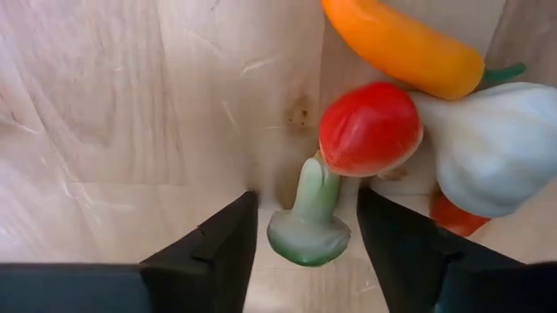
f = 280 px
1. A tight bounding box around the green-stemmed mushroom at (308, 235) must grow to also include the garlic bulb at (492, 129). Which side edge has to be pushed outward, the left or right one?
Right.
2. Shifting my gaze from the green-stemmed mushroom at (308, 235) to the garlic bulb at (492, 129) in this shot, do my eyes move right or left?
Right.
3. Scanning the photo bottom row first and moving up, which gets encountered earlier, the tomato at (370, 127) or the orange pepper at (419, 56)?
The tomato.
